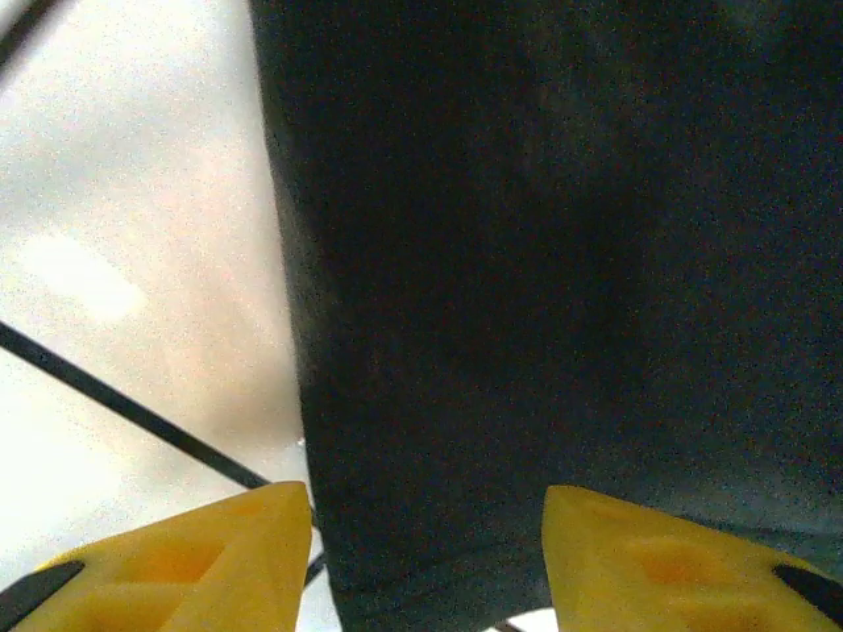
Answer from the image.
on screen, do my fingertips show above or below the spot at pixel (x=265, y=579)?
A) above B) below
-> A
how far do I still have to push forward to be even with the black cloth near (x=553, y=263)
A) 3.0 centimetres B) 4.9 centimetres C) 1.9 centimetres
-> A
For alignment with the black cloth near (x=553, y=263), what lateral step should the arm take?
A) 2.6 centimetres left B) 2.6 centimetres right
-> B
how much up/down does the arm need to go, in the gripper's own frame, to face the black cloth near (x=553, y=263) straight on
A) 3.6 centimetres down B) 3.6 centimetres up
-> B
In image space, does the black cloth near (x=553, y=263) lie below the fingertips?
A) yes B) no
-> B
